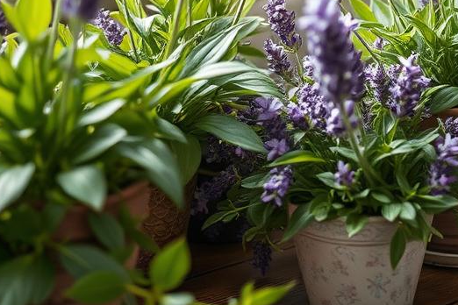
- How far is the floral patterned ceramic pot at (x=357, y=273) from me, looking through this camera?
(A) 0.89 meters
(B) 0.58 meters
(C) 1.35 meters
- (C)
